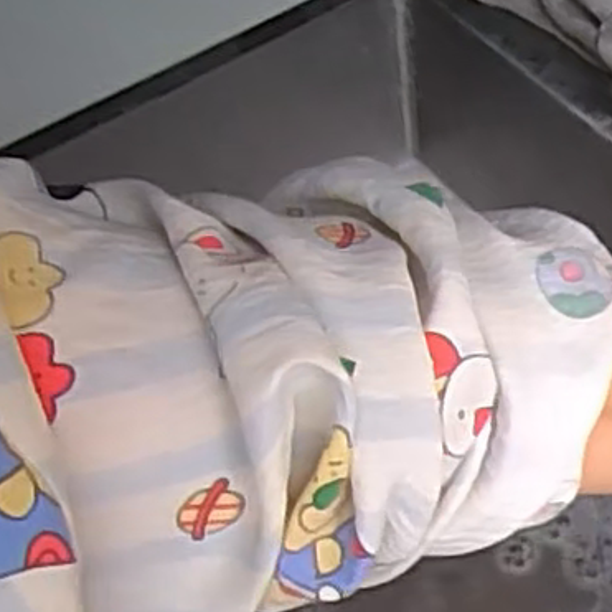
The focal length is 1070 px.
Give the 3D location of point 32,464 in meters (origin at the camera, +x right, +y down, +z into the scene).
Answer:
(-0.045, 0.026, 0.194)

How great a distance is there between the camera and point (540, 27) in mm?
715

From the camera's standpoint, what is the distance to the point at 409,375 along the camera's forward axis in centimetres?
22.7

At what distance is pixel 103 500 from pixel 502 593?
505 mm

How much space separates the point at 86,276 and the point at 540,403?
105 mm

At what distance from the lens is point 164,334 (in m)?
0.220

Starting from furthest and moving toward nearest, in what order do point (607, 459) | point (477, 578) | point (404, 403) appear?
point (477, 578) > point (607, 459) > point (404, 403)

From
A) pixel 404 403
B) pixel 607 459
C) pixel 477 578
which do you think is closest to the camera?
pixel 404 403

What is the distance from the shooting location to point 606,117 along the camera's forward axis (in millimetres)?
654

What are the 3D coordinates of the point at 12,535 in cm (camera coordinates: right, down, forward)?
(-4.8, 3.7, 19.3)

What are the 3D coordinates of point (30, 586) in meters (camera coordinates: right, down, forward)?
(-0.046, 0.047, 0.197)

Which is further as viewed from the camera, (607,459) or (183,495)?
(607,459)

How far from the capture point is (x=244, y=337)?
0.213 metres

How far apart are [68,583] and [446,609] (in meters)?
0.510

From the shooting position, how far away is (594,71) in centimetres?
68.7

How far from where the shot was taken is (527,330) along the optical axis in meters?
0.249

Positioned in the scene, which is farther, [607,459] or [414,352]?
[607,459]

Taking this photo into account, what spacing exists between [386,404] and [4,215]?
8.3 centimetres

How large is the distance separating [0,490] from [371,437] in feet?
0.233

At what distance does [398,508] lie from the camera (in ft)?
0.795

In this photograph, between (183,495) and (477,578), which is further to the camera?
(477,578)

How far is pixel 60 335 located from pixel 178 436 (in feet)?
0.100

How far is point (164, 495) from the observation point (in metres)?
0.223
